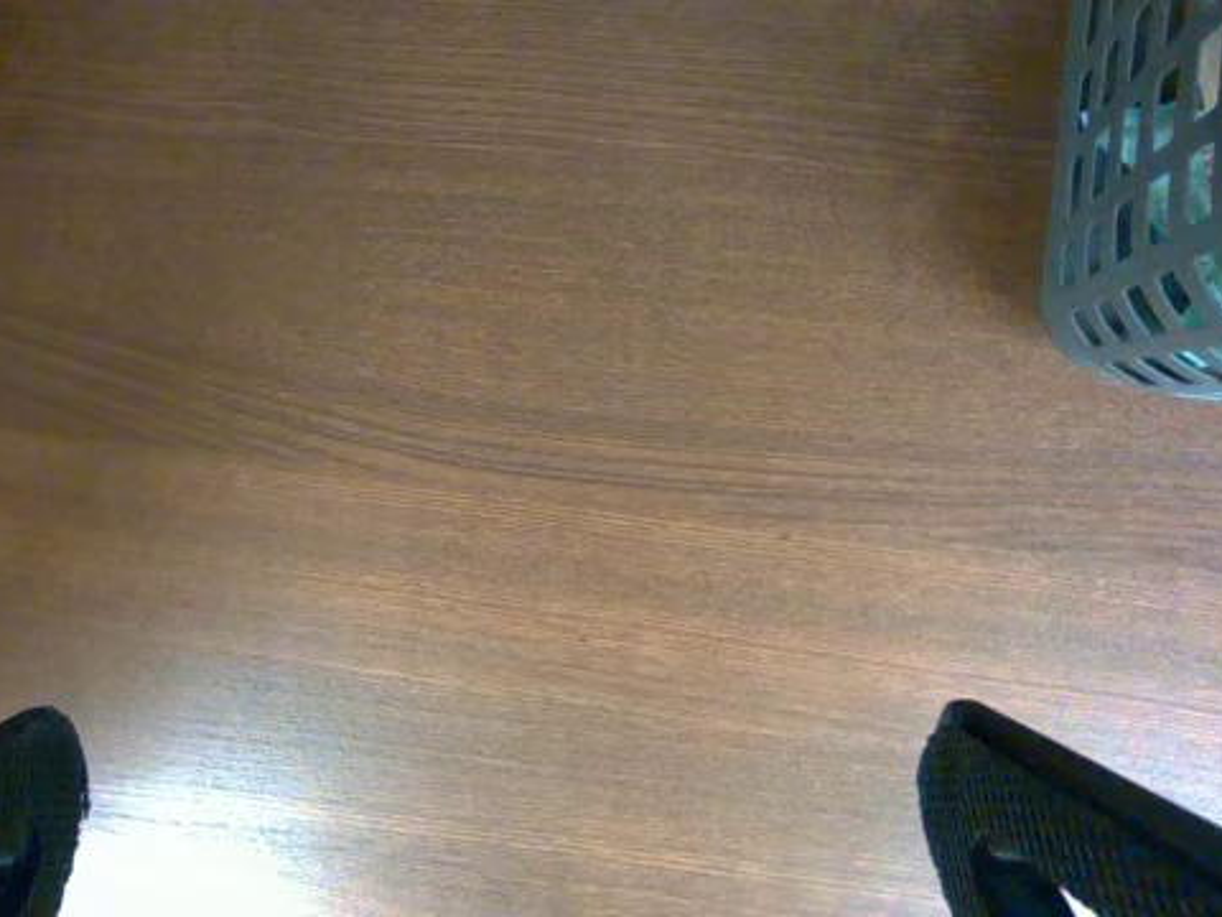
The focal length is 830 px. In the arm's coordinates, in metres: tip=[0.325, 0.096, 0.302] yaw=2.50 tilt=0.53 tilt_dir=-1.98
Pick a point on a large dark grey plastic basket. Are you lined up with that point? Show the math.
Large dark grey plastic basket: pixel (1197, 322)
Where the gripper would land: (609, 567)
Error right in the picture ≈ 0.188 m
Error up in the picture ≈ 0.089 m
Picture right, in the arm's axes = (cos(yaw), sin(yaw)) = (cos(2.50), sin(2.50)) = (-0.801, 0.598)
Picture up, in the arm's axes = (-sin(yaw), cos(yaw)) = (-0.598, -0.801)
Move = error right * picture right + error up * picture up = 0.188 * (-0.801, 0.598) + 0.089 * (-0.598, -0.801) = (-0.204, 0.041) m
Target = tip + move = (0.325, 0.096) + (-0.204, 0.041) = (0.121, 0.137) m
Length of the move = sqrt((-0.204)^2 + 0.041^2) = 0.208 m
Lined up (within 0.02 m)? 0.208 >= 0.02, so no
